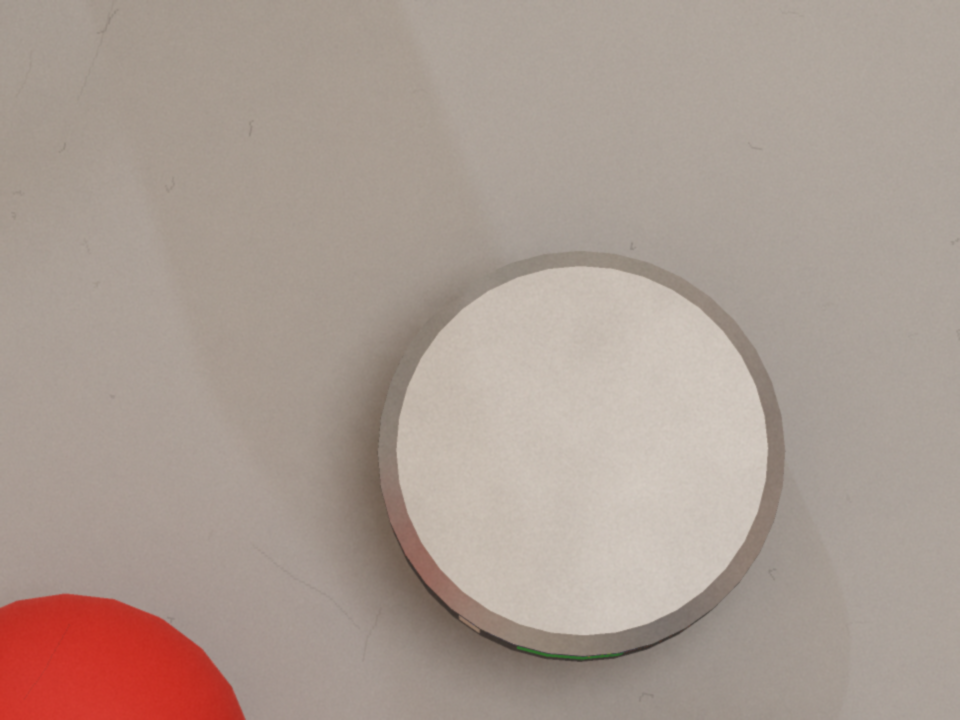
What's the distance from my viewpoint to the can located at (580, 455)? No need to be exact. 63 cm
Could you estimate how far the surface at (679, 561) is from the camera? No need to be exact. 63 cm
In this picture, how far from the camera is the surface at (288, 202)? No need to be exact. 67 cm
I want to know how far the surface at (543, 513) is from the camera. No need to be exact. 63 cm
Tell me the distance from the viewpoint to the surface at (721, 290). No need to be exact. 67 cm
